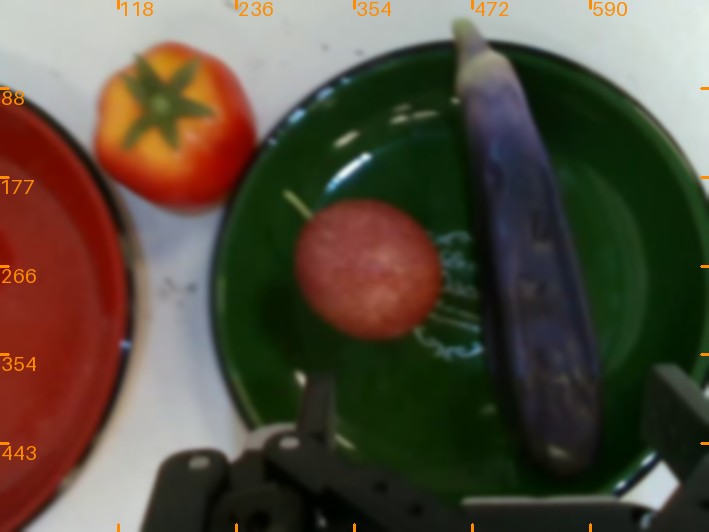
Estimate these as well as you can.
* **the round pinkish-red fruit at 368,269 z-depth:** 0.29 m
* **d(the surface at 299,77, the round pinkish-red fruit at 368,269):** 0.13 m
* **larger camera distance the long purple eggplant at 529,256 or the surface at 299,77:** The surface at 299,77
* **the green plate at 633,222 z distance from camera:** 0.33 m
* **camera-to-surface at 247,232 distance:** 0.33 m
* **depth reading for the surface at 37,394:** 0.35 m
